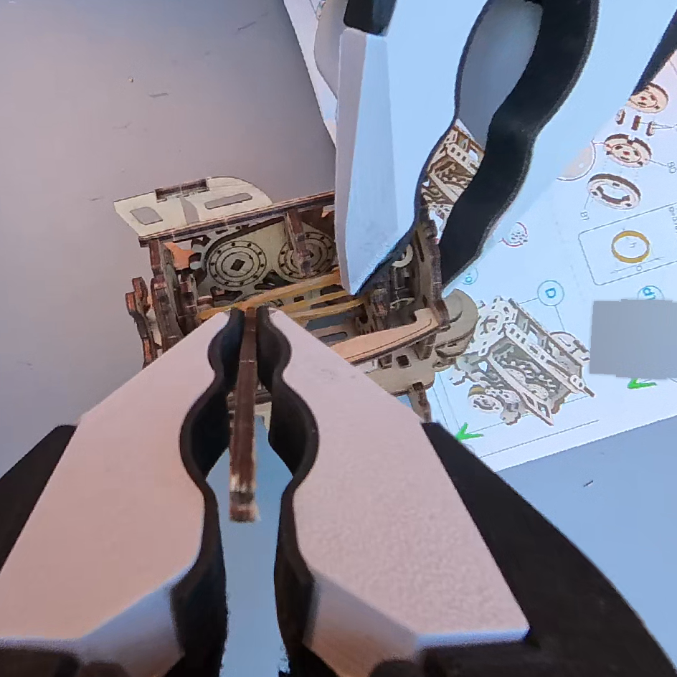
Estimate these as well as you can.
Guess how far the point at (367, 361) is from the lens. Looks like 16.6cm.
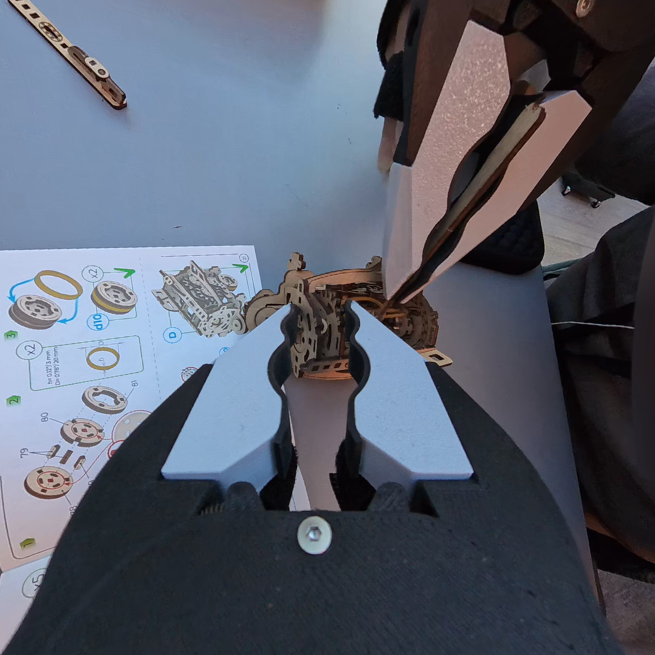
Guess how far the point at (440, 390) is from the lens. Looks like 8.4cm.
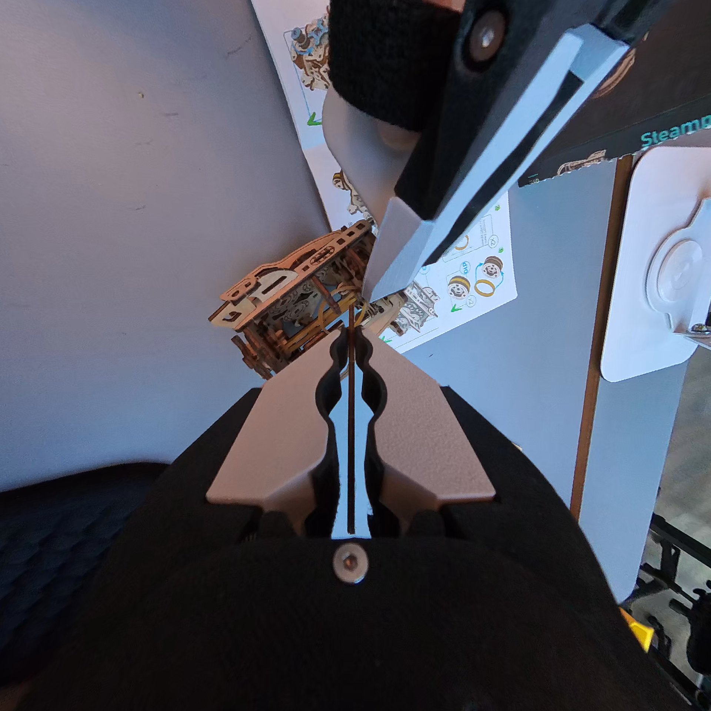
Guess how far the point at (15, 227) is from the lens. Looks like 15.1cm.
